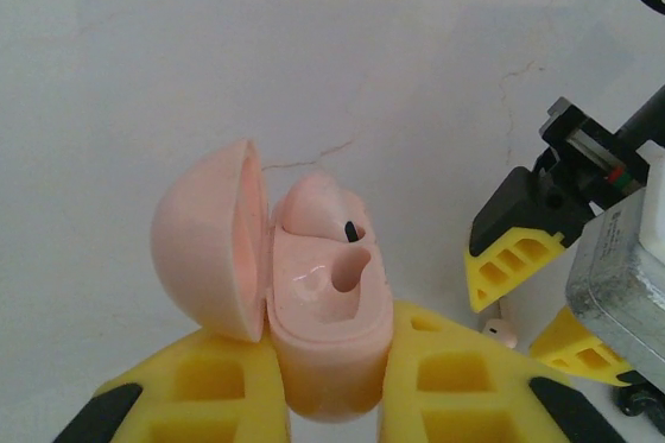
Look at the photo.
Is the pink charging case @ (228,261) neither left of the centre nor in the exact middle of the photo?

no

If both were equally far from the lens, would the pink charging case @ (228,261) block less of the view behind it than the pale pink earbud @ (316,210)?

no

